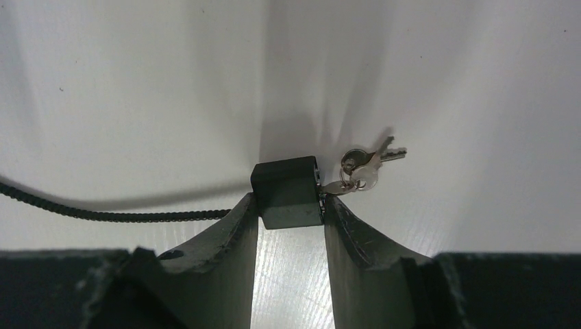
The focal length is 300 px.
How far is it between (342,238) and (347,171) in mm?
68

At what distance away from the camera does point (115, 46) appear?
0.14 meters

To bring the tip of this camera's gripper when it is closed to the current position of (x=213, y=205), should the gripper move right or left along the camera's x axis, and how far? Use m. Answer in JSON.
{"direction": "left", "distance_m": 0.045}

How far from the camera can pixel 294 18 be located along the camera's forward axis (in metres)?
0.13

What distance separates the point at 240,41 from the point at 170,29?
3.2cm

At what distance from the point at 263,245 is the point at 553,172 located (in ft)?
0.53

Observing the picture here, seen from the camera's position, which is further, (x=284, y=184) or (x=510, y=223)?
(x=510, y=223)

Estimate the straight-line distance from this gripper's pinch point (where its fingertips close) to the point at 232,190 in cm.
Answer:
3.7

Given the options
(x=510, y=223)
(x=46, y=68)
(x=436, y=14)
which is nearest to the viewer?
(x=436, y=14)

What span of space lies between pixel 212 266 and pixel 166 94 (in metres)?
0.11

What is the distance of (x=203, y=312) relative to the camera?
6.0cm

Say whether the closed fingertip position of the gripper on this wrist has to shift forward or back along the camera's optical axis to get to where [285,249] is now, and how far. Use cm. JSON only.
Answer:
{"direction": "forward", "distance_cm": 3.2}

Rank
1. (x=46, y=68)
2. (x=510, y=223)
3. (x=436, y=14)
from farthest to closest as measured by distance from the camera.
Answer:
(x=510, y=223)
(x=46, y=68)
(x=436, y=14)

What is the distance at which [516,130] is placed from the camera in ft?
0.46

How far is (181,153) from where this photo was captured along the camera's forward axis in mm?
158

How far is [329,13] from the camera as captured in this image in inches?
4.93

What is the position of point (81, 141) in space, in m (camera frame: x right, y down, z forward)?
(-0.115, -0.013, 0.159)

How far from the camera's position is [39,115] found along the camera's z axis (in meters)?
0.15

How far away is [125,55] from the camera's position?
138 millimetres

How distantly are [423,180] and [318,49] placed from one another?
0.09 m

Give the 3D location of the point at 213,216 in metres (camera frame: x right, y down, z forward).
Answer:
(-0.047, 0.031, 0.173)

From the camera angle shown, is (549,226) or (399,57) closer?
(399,57)

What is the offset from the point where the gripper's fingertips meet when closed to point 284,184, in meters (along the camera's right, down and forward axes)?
(-0.003, -0.009, -0.010)

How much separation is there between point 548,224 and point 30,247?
1.049 ft

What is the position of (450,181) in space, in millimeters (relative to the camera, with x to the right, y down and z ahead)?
(83, 9, 155)

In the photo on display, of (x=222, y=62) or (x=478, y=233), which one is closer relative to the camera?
(x=222, y=62)

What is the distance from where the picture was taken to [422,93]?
0.449ft
